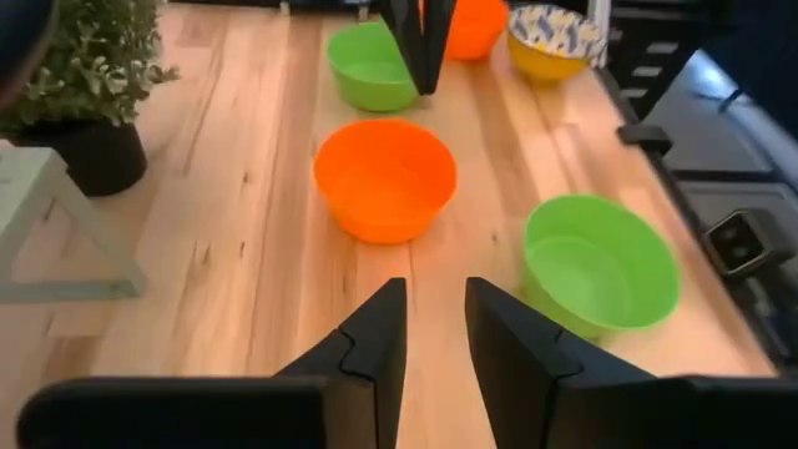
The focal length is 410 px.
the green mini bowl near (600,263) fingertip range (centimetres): 29.4
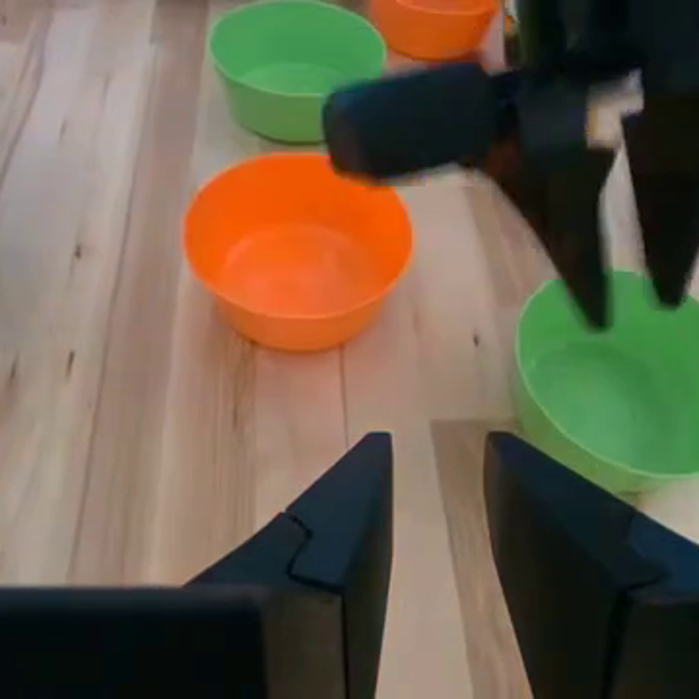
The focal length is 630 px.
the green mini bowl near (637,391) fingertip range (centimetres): 26.9
